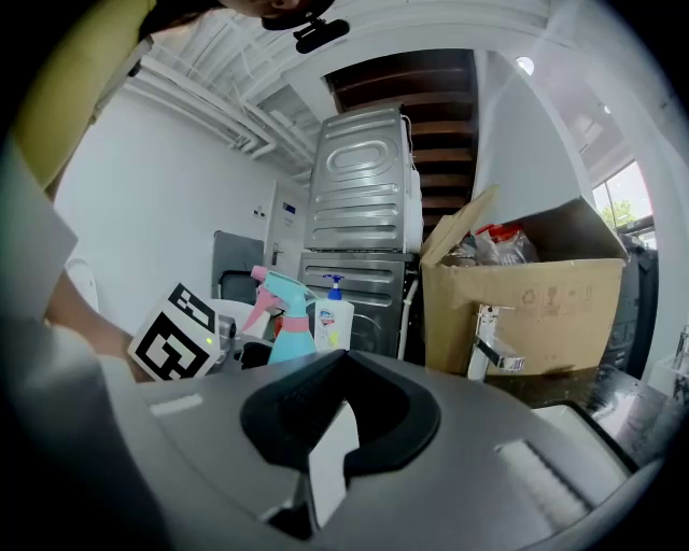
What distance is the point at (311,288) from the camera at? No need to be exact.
74 cm.
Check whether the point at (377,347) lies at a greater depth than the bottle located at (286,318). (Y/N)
Y.
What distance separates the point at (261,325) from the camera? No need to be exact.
57 cm.
